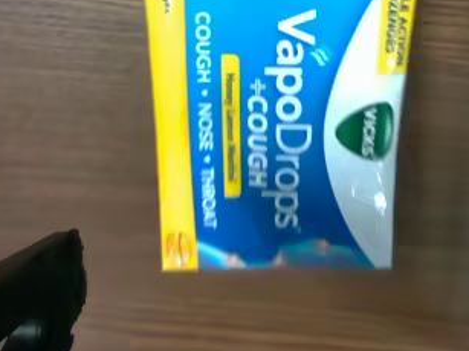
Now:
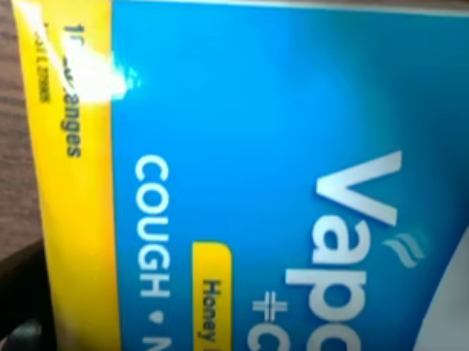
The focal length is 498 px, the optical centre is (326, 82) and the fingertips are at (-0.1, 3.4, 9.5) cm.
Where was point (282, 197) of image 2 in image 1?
[262, 31]
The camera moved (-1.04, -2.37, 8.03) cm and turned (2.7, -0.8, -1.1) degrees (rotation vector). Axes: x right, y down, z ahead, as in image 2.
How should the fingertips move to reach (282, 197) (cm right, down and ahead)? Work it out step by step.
In image 1: (262, 31)
Lens distortion: small
Without the rotation = (262, 31) rotated by (-2.7, 0.8, 1.1) degrees = (270, 54)
Shift in y = 54 - 197 = -143 px
Pixels from centre = 54 - 82 = -28 px
Depth = (focal length * move down - pixels from centre * move ahead) / shift = (498 * (-2.37) - (-28) * 8.03) / (-143) = (-1180.26 - (-224.84)) / (-143) = -955.42 / (-143) = 6.7 cm
Right of the camera = (x - centre x) * depth / focal length = (282 - 326) * 6.7 / 498 = -0.6 cm
Down from the camera = (y - centre y) * depth / focal length = (197 - 82) * 6.7 / 498 = 1.5 cm
From the fingertips = (right, down, depth) - fingertips = (-0.6, 1.5, 6.7) - (-0.1, 3.4, 9.5) = (-0.5, -1.9, -2.8) cm
Is that point where the fingertips would close? no
